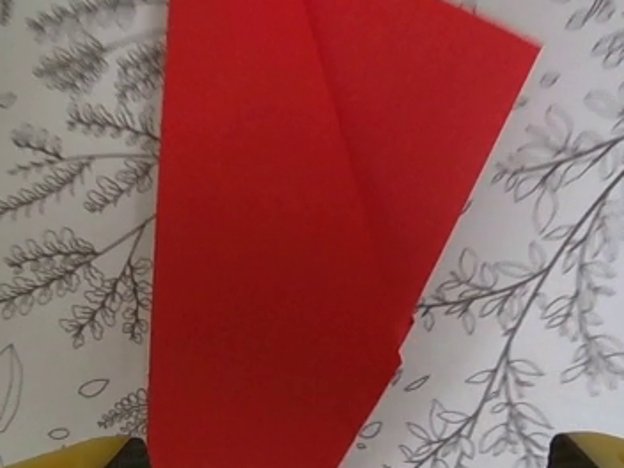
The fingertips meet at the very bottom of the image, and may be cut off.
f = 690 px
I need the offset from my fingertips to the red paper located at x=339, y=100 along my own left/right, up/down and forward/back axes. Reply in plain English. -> Your fingertips get to the red paper located at x=339, y=100 if you move the hand 0.1 cm to the left, 3.1 cm up and 6.8 cm forward.
